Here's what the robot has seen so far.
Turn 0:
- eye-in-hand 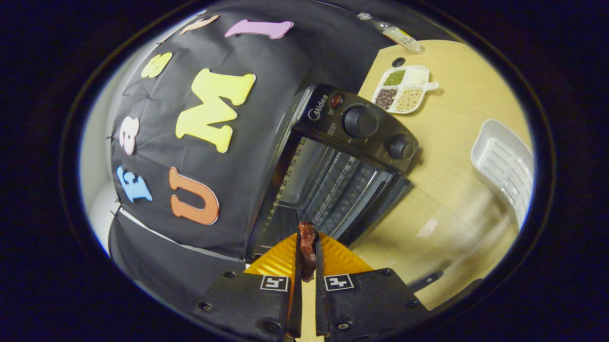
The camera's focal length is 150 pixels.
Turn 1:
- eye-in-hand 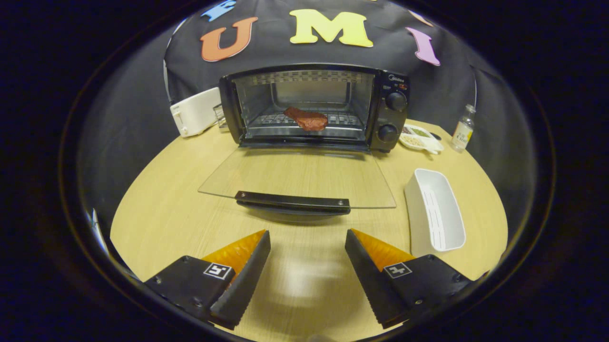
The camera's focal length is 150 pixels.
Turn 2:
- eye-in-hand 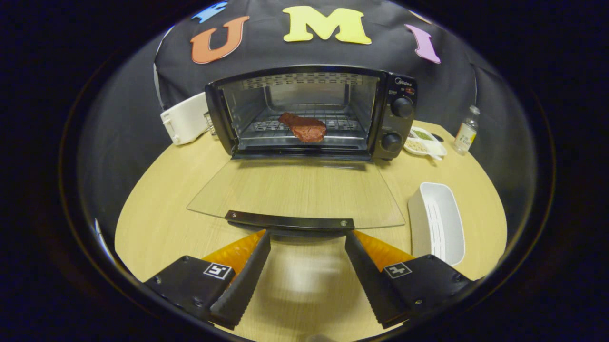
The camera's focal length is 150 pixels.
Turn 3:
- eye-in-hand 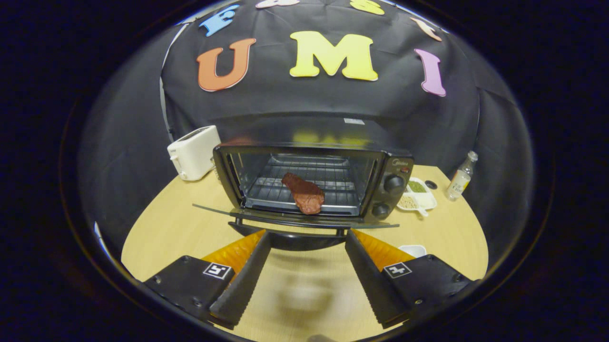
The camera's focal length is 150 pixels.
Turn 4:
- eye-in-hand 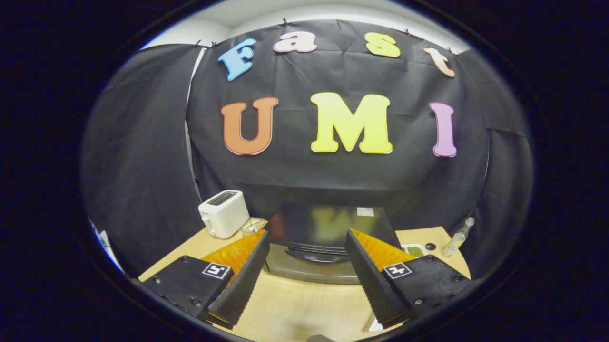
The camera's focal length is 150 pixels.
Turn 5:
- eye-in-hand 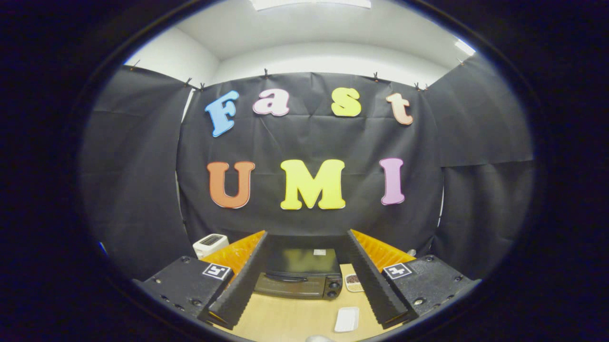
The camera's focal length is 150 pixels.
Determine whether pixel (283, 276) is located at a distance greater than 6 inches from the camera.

Yes.

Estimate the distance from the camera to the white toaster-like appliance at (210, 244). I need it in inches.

22.1 inches.

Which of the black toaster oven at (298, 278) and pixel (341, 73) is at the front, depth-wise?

The black toaster oven at (298, 278).

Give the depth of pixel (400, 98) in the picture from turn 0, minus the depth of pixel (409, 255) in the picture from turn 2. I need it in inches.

6.4 inches.

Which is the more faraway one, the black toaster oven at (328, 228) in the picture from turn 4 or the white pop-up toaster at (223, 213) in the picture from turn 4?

The white pop-up toaster.

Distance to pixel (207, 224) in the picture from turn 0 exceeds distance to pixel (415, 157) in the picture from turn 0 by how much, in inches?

16.1 inches.

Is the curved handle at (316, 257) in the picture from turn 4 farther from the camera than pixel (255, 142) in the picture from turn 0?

No.

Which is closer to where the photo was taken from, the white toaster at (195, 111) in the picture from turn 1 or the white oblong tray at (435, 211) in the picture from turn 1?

The white oblong tray.

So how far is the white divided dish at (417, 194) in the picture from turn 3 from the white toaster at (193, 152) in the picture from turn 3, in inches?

28.0 inches.

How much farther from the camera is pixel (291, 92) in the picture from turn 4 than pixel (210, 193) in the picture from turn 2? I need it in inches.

14.3 inches.

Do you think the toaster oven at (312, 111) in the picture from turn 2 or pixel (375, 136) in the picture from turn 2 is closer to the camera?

Pixel (375, 136) in the picture from turn 2.

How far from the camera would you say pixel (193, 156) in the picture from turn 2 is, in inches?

13.6 inches.

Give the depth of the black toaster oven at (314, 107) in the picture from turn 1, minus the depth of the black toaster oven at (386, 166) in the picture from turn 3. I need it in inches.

8.9 inches.

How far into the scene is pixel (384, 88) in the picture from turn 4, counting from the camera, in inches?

20.8 inches.

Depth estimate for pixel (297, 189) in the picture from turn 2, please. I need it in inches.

9.7 inches.

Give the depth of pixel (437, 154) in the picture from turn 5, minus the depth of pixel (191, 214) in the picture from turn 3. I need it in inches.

18.0 inches.

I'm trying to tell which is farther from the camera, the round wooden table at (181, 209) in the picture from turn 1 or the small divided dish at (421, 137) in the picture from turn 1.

The small divided dish.

